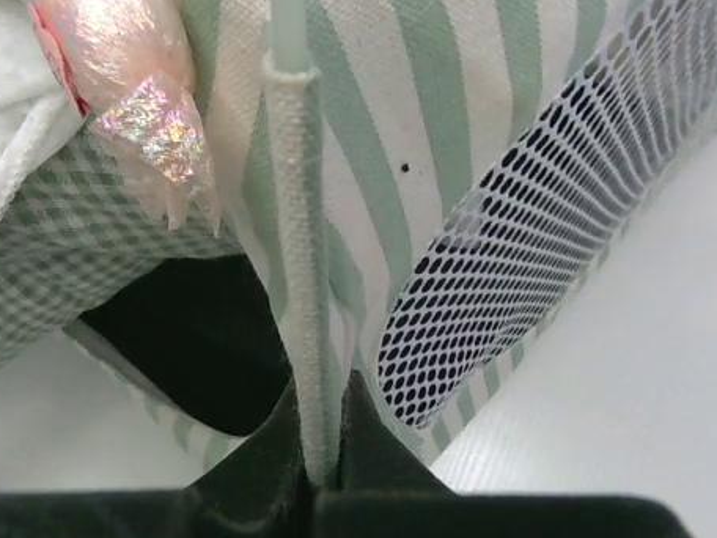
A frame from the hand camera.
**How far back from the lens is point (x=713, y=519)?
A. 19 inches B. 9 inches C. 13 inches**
C. 13 inches

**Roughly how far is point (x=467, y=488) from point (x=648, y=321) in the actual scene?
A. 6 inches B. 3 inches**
A. 6 inches

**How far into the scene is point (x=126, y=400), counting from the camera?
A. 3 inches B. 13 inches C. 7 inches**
B. 13 inches

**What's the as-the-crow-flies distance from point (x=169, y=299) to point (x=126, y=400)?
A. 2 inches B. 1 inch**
A. 2 inches

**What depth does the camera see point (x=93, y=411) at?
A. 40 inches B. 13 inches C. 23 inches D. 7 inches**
B. 13 inches

